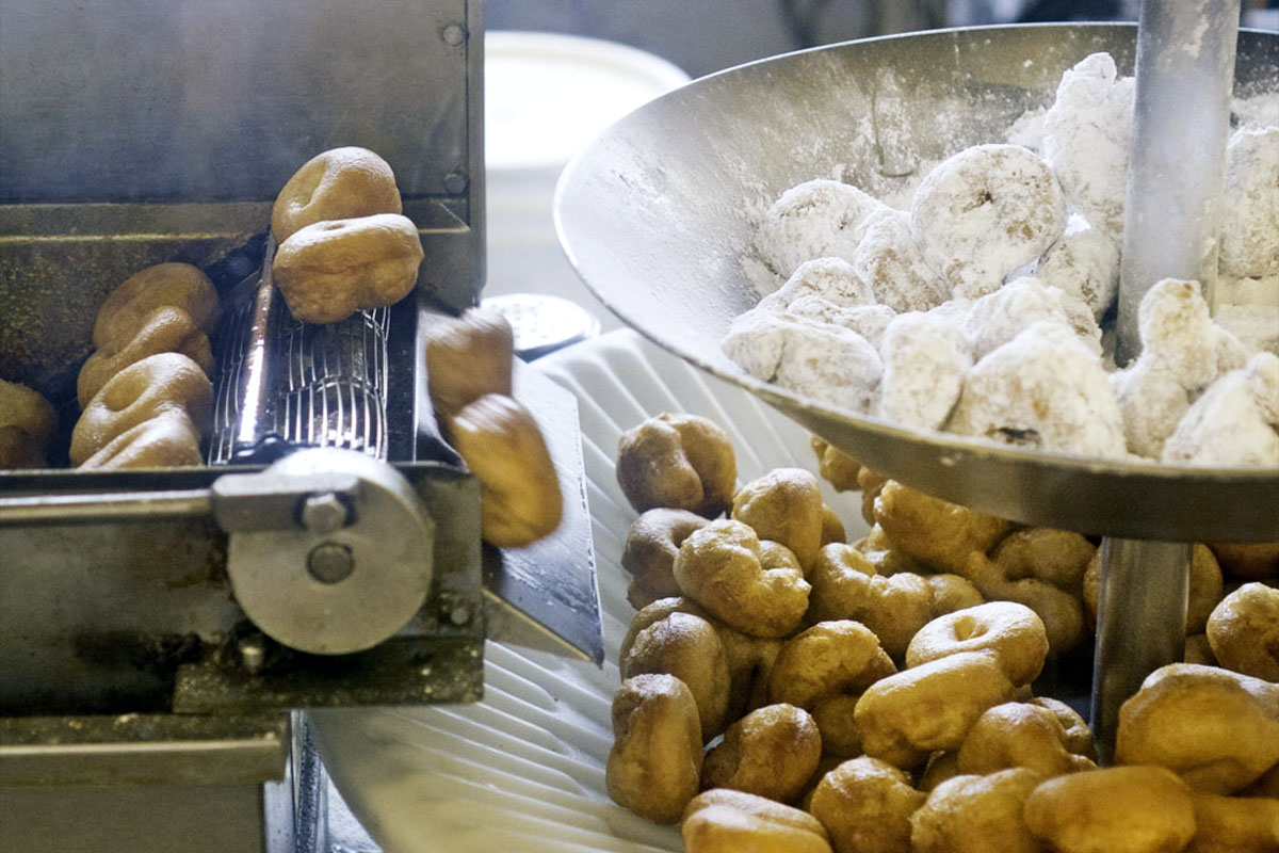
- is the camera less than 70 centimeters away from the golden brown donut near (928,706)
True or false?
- false
